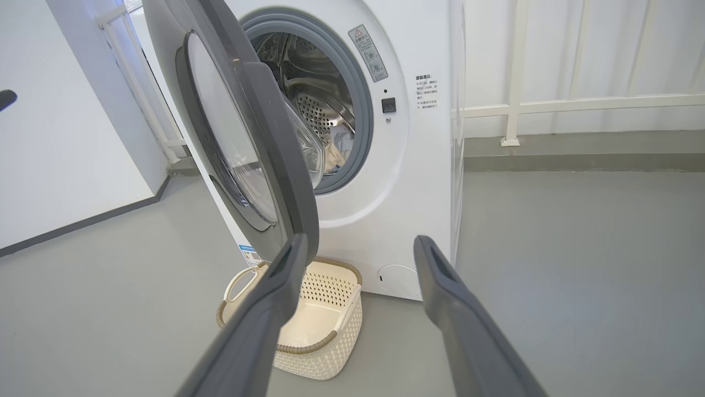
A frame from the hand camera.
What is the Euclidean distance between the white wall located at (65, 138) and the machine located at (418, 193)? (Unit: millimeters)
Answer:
Approximately 1678 millimeters.
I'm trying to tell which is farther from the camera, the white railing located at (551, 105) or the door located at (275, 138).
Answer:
The white railing.
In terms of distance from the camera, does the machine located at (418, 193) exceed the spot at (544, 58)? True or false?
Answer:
False.
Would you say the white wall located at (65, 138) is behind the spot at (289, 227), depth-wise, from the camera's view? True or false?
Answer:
True.
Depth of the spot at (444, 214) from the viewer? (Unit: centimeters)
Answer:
Approximately 45 centimeters.
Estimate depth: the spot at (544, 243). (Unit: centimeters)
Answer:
Approximately 69 centimeters.
